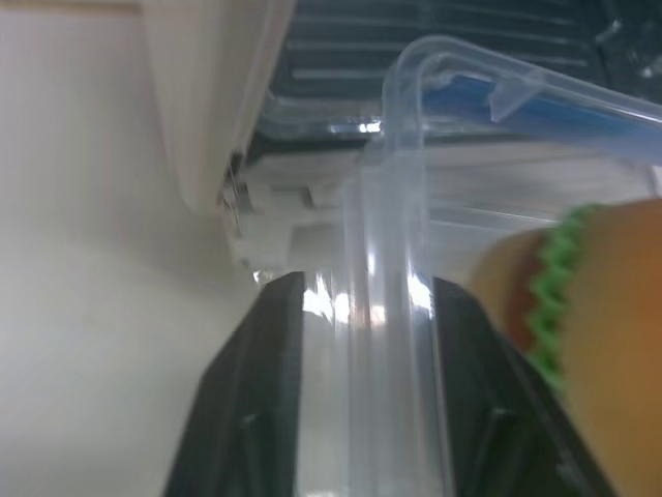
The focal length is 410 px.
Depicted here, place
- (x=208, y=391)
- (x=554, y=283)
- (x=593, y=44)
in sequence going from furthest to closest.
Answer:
(x=593, y=44)
(x=554, y=283)
(x=208, y=391)

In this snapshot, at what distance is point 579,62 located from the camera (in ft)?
0.68

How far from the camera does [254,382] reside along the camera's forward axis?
65 mm

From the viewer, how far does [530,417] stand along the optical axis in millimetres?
61

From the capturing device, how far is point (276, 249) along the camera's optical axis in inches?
6.33

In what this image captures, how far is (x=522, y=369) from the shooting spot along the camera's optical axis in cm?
6.8

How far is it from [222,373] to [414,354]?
0.04 meters

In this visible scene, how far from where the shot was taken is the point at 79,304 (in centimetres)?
15.0

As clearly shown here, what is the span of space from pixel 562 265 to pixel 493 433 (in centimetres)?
6.8

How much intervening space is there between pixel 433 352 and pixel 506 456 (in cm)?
2.3

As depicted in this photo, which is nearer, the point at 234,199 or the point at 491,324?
the point at 491,324

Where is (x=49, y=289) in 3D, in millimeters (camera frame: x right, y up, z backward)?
(-104, -14, -148)

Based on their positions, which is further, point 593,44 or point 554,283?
point 593,44

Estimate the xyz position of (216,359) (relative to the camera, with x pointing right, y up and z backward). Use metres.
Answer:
(-0.020, -0.019, -0.071)

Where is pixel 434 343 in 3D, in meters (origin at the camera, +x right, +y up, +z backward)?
(0.021, -0.019, -0.081)

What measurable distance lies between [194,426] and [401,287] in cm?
5.4

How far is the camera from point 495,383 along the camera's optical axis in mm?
66

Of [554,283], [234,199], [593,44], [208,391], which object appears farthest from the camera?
[593,44]

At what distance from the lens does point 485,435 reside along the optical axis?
0.06 metres

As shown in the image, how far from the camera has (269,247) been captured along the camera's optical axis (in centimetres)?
16.1

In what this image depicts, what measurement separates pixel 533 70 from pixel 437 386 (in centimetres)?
8.0

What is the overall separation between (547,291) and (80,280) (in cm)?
16.0
